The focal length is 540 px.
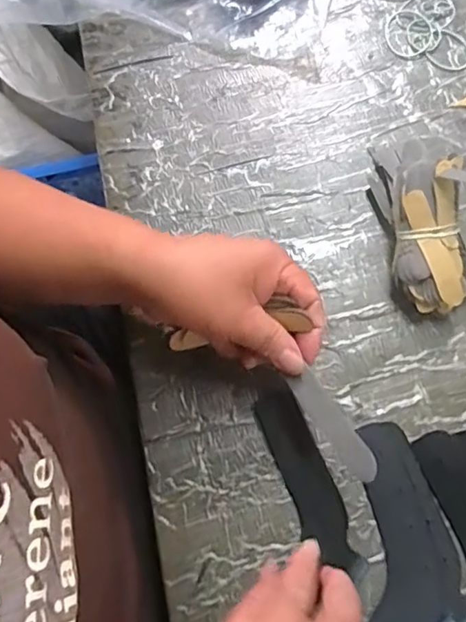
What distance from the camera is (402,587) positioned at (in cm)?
35.6

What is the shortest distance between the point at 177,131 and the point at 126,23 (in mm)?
134

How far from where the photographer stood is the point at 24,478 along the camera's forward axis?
0.268 meters

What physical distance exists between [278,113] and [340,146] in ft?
0.210

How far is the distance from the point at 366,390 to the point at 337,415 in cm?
6.4

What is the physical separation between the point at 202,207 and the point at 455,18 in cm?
30.2

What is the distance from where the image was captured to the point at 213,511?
376mm

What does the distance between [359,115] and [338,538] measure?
1.026ft

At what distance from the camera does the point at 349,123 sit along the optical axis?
438mm

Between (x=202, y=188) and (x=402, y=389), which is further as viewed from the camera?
(x=202, y=188)

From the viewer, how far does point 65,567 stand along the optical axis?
0.290m

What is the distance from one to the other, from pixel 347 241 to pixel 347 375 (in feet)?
0.323

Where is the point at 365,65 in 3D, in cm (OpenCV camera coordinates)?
(12.1, -22.4, 45.0)

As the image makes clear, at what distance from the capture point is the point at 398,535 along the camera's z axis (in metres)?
0.363

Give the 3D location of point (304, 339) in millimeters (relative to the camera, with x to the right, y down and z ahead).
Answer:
(45, 13, 346)

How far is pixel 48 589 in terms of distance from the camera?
277mm

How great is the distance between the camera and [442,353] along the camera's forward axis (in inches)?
15.33

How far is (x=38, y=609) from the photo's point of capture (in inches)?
10.55

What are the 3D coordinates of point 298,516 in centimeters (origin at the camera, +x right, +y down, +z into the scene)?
(4.3, 11.9, 37.3)
